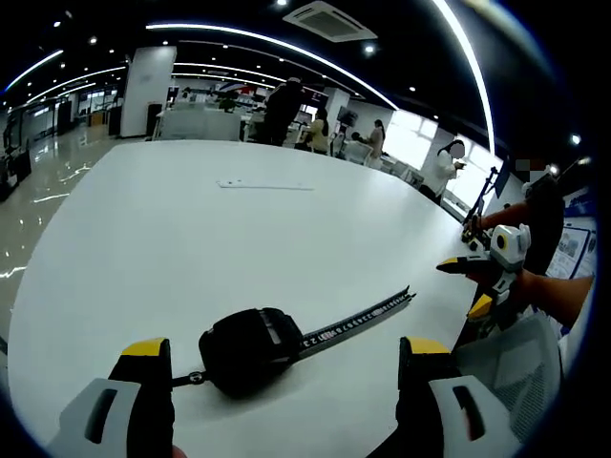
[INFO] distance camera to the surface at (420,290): 36.1 cm
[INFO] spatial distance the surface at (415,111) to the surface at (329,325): 671.5 cm
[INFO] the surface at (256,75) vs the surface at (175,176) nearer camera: The surface at (175,176)
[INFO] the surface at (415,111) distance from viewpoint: 430.9 cm
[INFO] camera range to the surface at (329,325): 23.6 cm
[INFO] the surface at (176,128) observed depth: 79.4 cm
